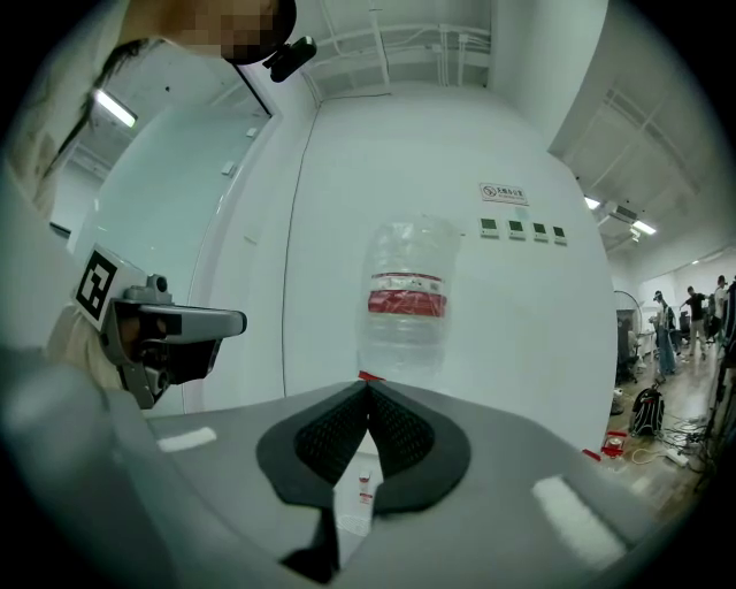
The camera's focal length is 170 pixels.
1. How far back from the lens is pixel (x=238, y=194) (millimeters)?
about 699 millimeters
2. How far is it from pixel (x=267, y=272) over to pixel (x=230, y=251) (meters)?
about 0.210 meters
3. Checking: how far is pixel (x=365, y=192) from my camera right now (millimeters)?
about 801 millimeters
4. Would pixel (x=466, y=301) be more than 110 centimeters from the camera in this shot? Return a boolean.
false
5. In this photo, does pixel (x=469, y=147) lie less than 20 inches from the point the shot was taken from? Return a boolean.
false
